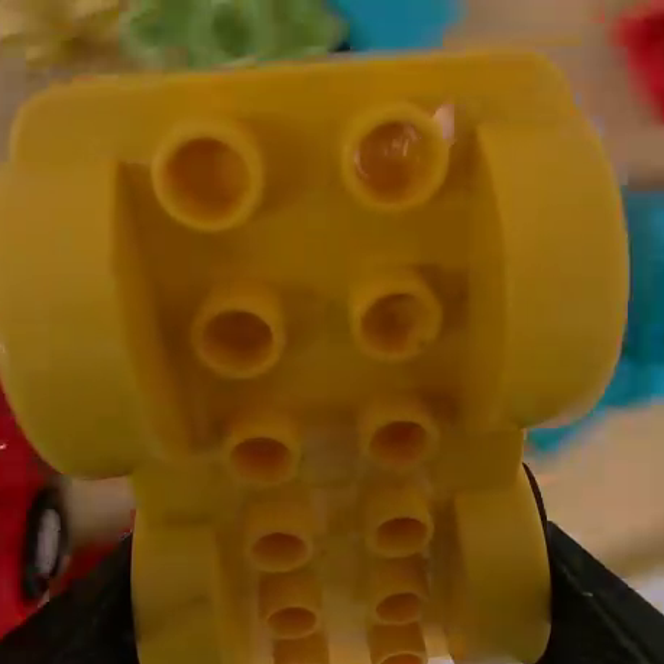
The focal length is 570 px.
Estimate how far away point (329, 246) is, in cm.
6.1
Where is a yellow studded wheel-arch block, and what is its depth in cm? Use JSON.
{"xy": [305, 216], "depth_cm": 6.0}
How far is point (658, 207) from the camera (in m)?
0.15
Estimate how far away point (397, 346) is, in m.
0.06
